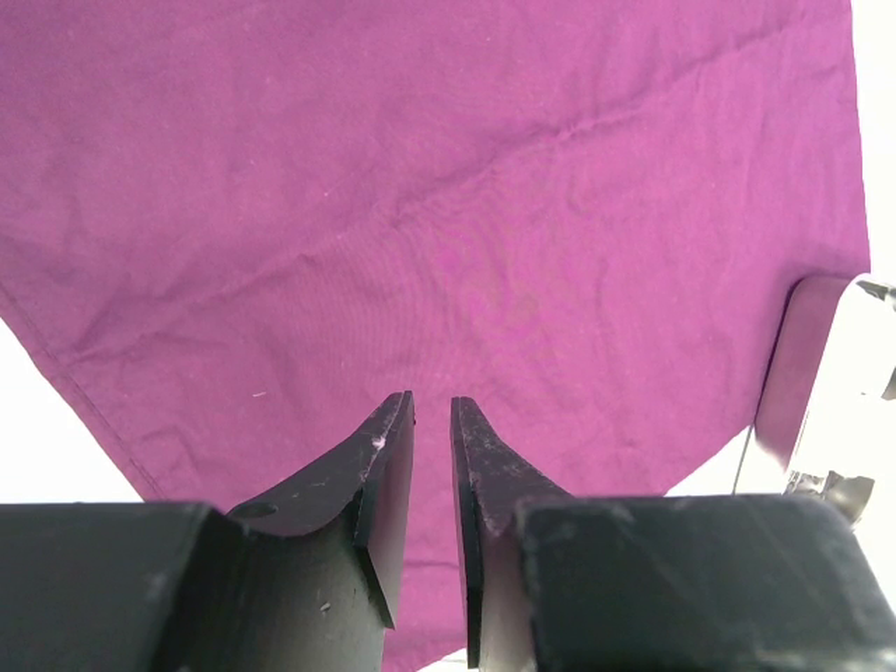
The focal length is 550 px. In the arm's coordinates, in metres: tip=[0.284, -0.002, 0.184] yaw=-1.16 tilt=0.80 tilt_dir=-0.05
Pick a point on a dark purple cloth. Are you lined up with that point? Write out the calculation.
Dark purple cloth: pixel (284, 213)
Spot straight below the gripper: (312, 319)
Offset right in the image ≈ -0.012 m
Offset up in the image ≈ 0.058 m
Image right, in the arm's axes = (cos(yaw), sin(yaw)) = (cos(-1.16), sin(-1.16)) = (0.399, -0.917)
Image up, in the arm's axes = (-sin(yaw), cos(yaw)) = (0.917, 0.399)
Move = offset right · image right + offset up · image up = -0.012 · (0.399, -0.917) + 0.058 · (0.917, 0.399) = (0.048, 0.034) m
Target = tip + move = (0.284, -0.002) + (0.048, 0.034) = (0.332, 0.032) m
Length of the move = √(0.048² + 0.034²) = 0.059 m
Lined up (within 0.02 m)? 0.059 ≥ 0.02, so no
